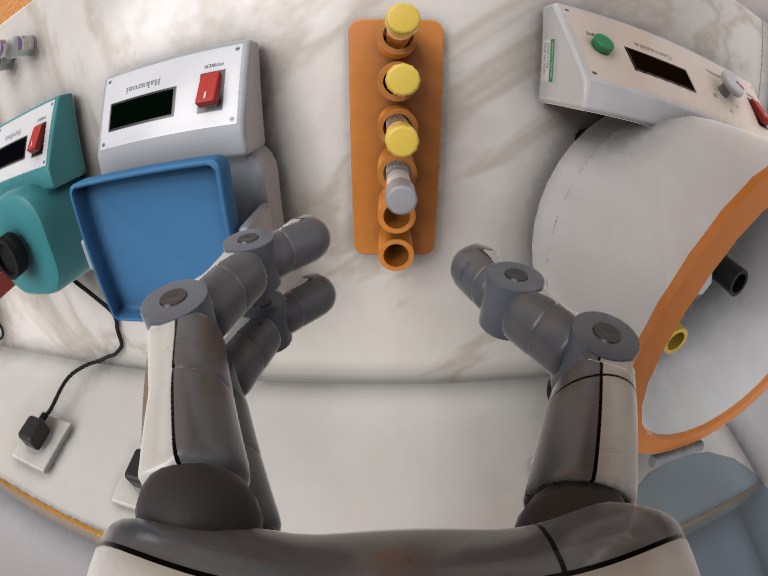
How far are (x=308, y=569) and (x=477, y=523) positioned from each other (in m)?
0.33

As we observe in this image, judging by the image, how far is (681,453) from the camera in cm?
21.7

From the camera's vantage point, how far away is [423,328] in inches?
15.42

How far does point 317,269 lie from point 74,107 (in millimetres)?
330

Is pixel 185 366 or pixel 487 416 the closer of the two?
pixel 185 366

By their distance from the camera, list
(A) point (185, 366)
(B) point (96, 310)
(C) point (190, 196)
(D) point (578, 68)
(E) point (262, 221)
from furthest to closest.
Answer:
(B) point (96, 310) → (E) point (262, 221) → (C) point (190, 196) → (D) point (578, 68) → (A) point (185, 366)

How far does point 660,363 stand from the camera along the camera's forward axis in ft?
0.95

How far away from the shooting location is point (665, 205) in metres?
0.15

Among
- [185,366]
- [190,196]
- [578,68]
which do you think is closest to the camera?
[185,366]

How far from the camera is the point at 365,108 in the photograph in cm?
26.4

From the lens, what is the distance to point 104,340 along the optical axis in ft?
1.35

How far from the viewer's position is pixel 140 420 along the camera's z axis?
14.10 inches

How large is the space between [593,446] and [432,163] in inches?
10.70

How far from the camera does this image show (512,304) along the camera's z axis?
9.7cm

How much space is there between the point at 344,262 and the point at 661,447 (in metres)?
0.34

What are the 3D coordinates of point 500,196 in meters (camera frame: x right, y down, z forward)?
(0.107, -0.084, 0.311)

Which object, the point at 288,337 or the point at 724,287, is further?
the point at 724,287

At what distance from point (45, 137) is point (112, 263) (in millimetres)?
160

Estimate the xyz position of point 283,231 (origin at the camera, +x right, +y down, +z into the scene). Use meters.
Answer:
(-0.031, -0.018, 0.108)

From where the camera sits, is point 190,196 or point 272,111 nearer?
point 190,196

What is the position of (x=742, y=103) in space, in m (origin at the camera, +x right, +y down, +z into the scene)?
(0.342, -0.176, 0.185)

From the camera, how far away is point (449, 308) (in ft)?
1.24

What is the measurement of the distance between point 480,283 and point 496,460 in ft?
0.99
